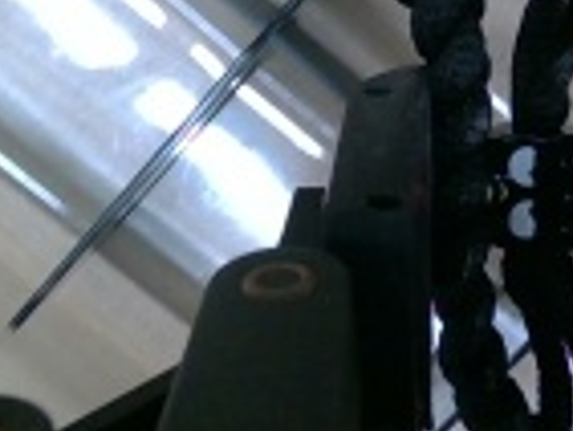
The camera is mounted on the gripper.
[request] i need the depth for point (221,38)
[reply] About 149 millimeters.
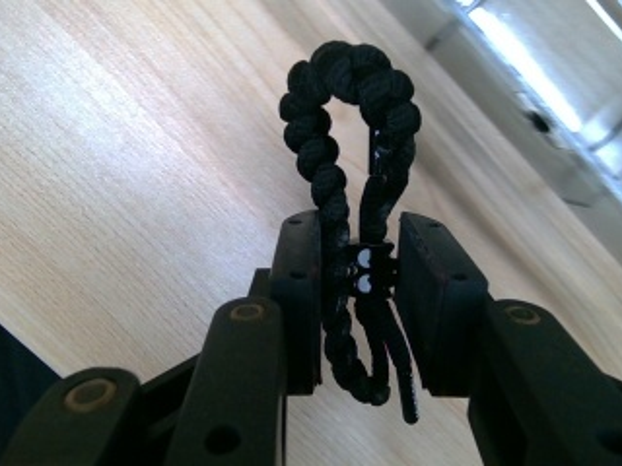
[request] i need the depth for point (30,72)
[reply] About 136 millimeters.
